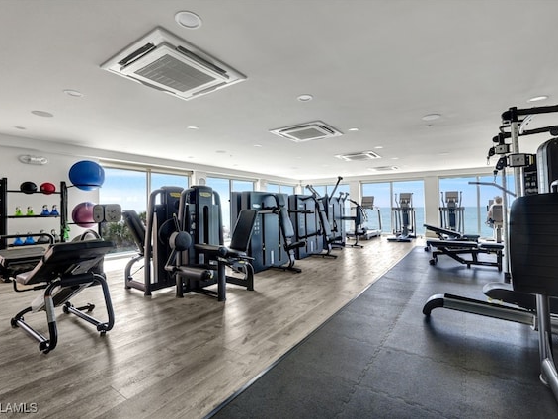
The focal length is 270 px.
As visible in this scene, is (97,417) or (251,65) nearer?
(97,417)

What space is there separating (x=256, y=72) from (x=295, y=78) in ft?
1.48

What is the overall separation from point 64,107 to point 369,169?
30.5ft

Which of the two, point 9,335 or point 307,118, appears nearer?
point 9,335

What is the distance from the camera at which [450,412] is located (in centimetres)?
159

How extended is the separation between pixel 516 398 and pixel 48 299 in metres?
3.59

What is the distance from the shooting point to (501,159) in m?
3.03

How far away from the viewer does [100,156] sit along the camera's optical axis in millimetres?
6464

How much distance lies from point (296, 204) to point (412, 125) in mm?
2886

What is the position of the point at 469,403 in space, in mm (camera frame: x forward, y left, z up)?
(1653, -1172, -1191)

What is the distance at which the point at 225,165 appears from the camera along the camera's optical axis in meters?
9.09

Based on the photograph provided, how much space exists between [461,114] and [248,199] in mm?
3814

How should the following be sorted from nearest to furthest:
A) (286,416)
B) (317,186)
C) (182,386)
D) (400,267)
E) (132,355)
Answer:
(286,416), (182,386), (132,355), (400,267), (317,186)

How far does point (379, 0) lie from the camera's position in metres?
1.88

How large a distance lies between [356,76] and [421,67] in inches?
26.0

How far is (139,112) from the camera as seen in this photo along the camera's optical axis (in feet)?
13.3

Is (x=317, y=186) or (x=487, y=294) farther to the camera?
(x=317, y=186)

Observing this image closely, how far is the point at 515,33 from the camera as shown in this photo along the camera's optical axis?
222 cm

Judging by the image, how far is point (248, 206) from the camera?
5.15m

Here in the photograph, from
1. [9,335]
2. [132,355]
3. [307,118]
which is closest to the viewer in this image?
[132,355]

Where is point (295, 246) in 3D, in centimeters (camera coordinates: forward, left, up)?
(543, -34, -73)

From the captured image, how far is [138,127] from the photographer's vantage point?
483 cm

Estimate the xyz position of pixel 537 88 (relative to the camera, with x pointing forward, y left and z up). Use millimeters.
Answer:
(3289, -3192, 1493)
